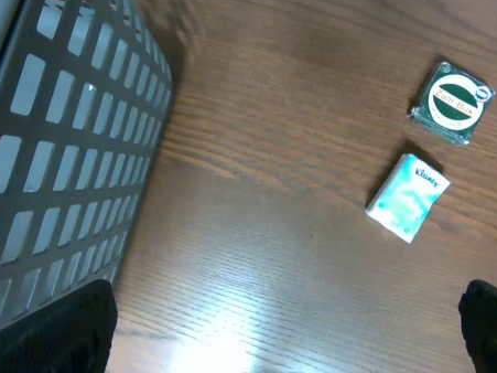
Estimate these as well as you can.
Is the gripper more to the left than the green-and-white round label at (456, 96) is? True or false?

True

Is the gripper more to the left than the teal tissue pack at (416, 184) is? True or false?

True

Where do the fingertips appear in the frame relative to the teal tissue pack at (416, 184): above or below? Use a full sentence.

In the frame, the fingertips are below the teal tissue pack at (416, 184).

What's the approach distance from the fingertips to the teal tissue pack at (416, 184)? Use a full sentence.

Along where the gripper points, the separation between its tips and the teal tissue pack at (416, 184) is 23.8 cm.

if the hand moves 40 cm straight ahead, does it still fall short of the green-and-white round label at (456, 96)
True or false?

False

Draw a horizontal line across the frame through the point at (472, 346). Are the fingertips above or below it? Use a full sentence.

The fingertips appear above the point at (472, 346) in the frame.

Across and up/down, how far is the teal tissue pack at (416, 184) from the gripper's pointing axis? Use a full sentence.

To line the gripper up with the teal tissue pack at (416, 184) in its own frame, it should move 12.7 cm to the right and 8.9 cm down.

